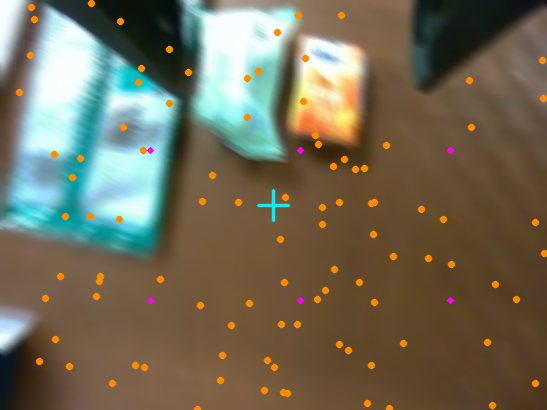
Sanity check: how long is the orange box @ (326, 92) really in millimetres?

80 mm, roughly.

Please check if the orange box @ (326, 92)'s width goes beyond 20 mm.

yes

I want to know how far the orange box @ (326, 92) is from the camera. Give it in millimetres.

Estimated at 286 mm.

